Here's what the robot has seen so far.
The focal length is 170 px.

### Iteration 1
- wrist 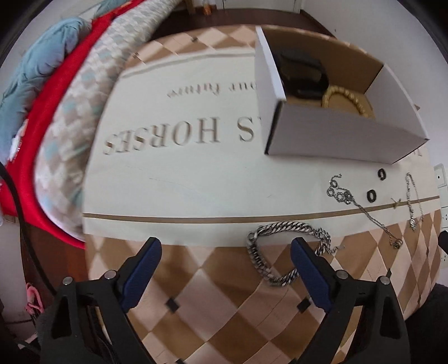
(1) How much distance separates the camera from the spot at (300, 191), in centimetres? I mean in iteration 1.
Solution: about 14.3 centimeters

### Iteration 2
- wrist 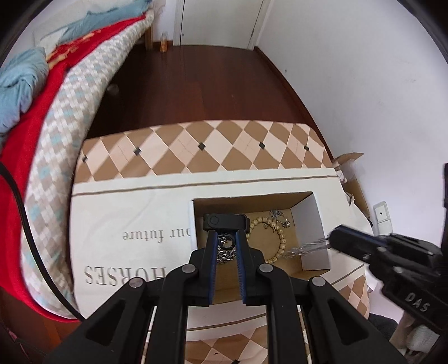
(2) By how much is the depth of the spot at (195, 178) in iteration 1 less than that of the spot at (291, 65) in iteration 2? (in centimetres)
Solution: 93.8 centimeters
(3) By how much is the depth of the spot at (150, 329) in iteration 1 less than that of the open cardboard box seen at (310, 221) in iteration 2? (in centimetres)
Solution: 11.7 centimeters
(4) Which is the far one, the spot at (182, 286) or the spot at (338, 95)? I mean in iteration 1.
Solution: the spot at (338, 95)
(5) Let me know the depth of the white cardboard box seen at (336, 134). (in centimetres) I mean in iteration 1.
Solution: about 10.6 centimeters
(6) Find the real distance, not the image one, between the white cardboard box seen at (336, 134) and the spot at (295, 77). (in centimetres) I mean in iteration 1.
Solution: about 8.9 centimeters
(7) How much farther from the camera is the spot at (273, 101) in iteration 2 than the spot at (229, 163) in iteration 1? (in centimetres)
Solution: 98.6 centimeters
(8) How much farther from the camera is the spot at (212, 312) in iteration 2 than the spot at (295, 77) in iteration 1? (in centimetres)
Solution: 5.8 centimeters
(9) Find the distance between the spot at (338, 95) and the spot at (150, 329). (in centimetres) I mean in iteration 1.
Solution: about 35.1 centimeters
